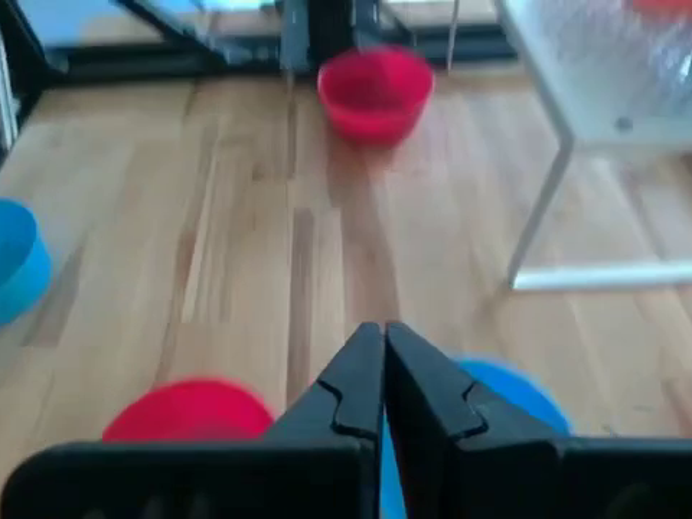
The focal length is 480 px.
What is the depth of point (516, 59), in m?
0.574
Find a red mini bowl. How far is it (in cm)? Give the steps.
Pixel: (376, 81)
Endpoints: (320, 95), (428, 95)
Apparent size = 428 - 320 = 108 px
Real size: about 11.2 cm
Depth = focal length * real size / apparent size = 480 * 11.2 / 108 = 49.8 cm
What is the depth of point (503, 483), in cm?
4.7
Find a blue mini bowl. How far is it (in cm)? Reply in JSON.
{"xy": [526, 394], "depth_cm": 29.5}
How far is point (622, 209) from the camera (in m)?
0.431
